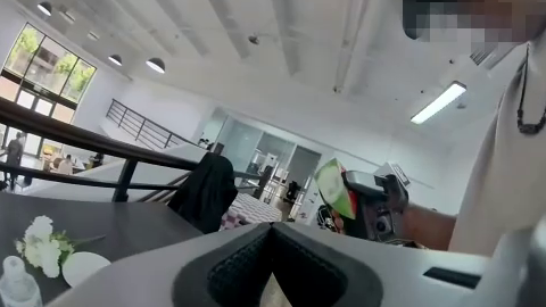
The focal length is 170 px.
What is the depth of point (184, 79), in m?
4.547
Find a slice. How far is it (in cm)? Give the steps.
Position in the image: (330, 187)
Edge pixels: (325, 164), (340, 214)
Apparent span = √((340 − 325)² + (214 − 164)²) = 52 px
True span ≈ 7.6 cm
Depth = focal length × true span ÷ apparent span = 170 × 7.6 ÷ 52 = 24.8 cm
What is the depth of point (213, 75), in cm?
437.6
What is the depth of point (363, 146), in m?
3.140
